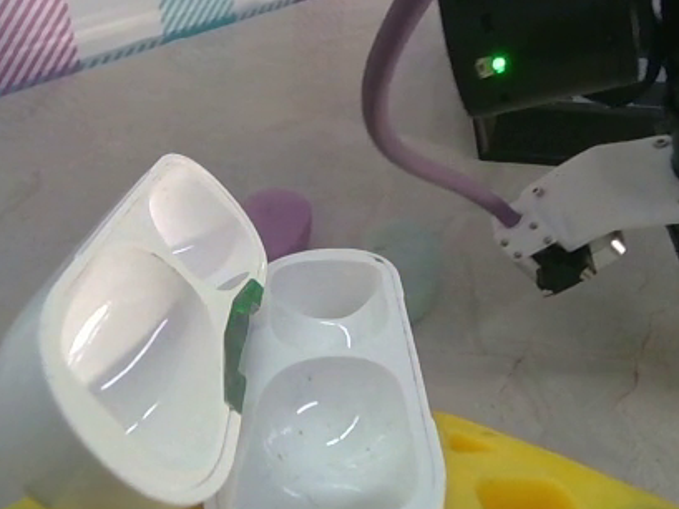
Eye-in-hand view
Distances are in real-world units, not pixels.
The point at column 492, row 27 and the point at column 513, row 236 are 4.0 inches apart.
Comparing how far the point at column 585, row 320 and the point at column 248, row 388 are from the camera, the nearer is the point at column 248, row 388.
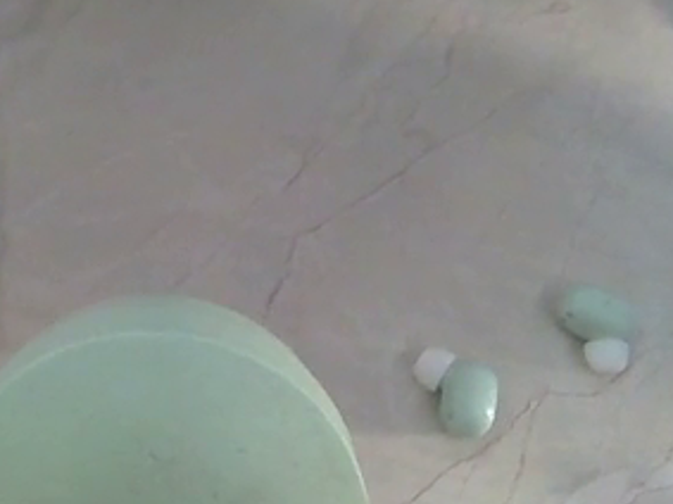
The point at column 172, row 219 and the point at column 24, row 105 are 2.5 inches apart.
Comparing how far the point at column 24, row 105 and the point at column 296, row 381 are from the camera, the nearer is the point at column 296, row 381.
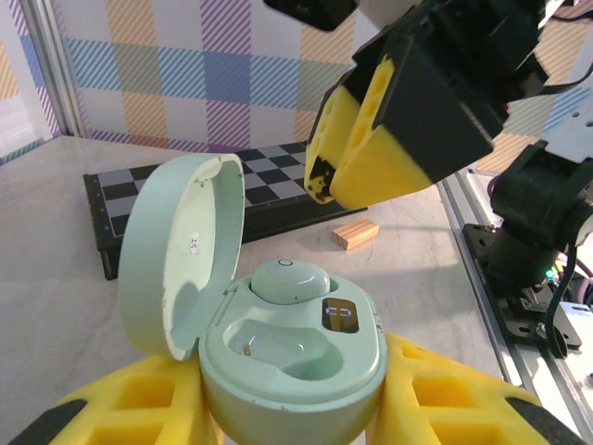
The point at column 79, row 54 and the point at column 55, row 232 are 16.9 inches apart.
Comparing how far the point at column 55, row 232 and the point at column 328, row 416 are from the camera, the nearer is the point at column 328, row 416.
